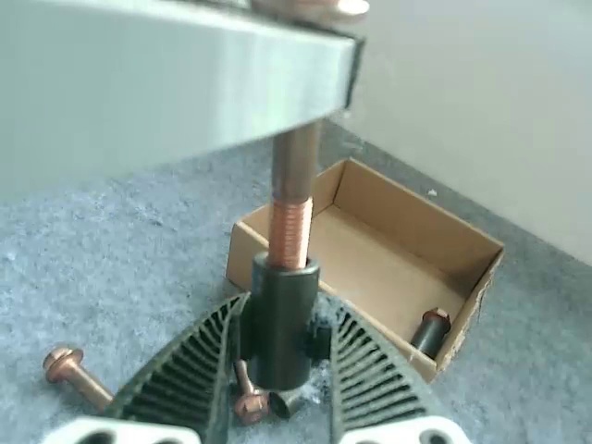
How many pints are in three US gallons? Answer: 24 pints
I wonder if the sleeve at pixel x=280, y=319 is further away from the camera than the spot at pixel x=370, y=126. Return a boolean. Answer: false
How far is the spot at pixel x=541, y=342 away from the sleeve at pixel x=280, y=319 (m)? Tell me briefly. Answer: About 0.306 meters, straight-line.
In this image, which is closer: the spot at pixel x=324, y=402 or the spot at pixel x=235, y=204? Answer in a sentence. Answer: The spot at pixel x=324, y=402 is closer to the camera.
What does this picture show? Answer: A gripper with ridged black fingers holds a dark cylindrical sleeve at the end of a copper-coloured bolt, with an open cardboard box and more bolts on a grey-blue surface behind it.
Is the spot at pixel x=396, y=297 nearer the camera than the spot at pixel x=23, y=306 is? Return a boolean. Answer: false
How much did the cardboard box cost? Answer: The photo can't tell us that.
